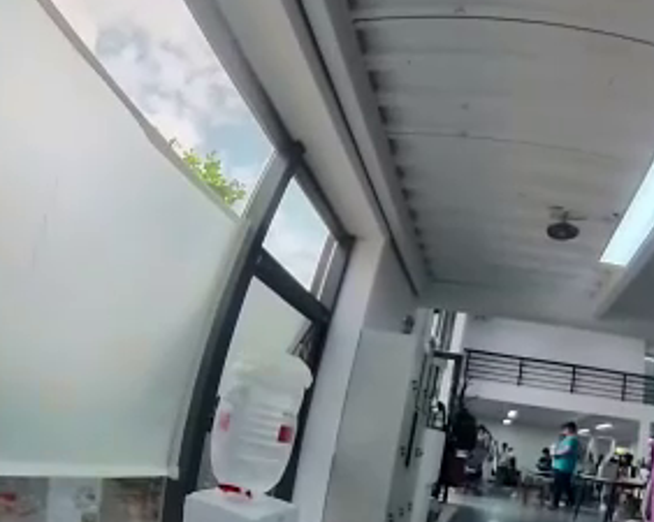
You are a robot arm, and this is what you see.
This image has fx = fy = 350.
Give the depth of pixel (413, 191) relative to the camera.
269.6 centimetres

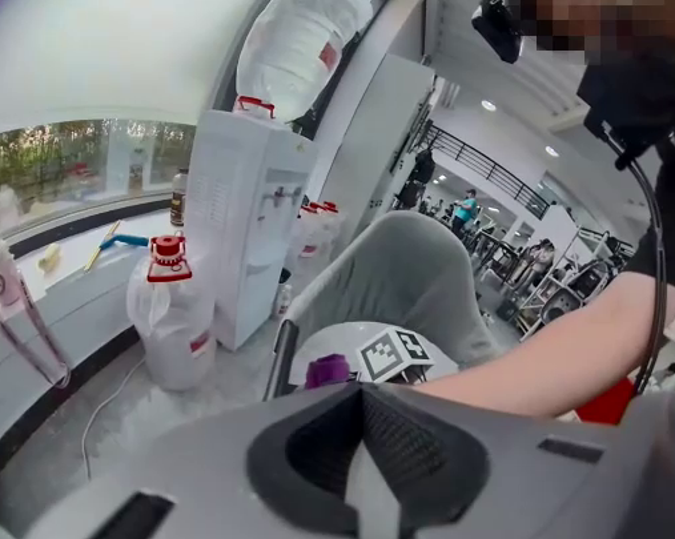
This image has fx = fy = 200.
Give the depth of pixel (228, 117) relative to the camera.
43.1 centimetres

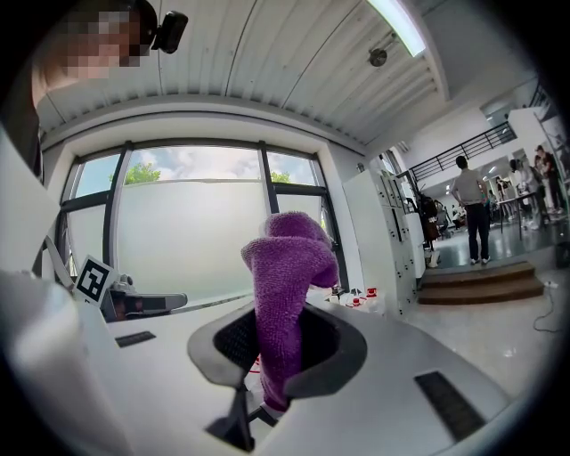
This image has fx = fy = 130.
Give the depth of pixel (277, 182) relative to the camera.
160.1 centimetres

